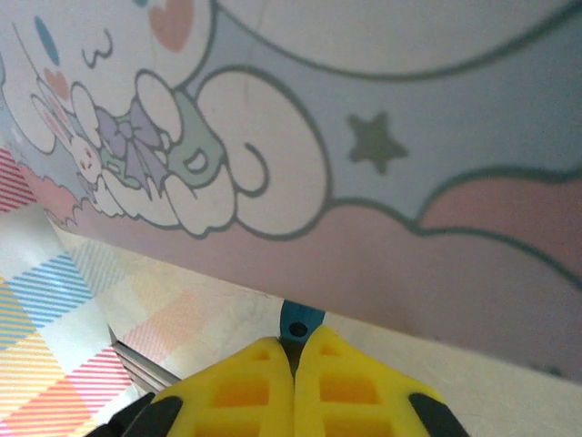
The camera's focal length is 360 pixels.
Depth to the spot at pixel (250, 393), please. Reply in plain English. The spot at pixel (250, 393) has a depth from the camera of 7.1 cm.
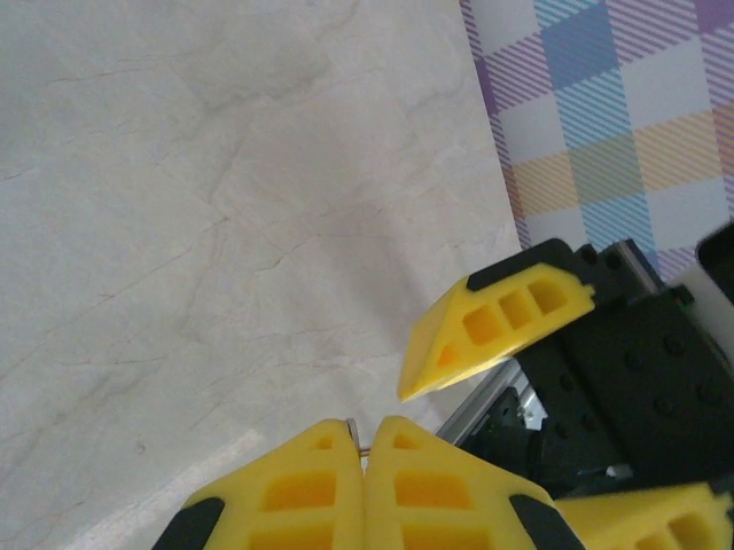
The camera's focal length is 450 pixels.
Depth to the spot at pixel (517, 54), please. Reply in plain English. The spot at pixel (517, 54) has a depth from the camera of 67.8 cm.
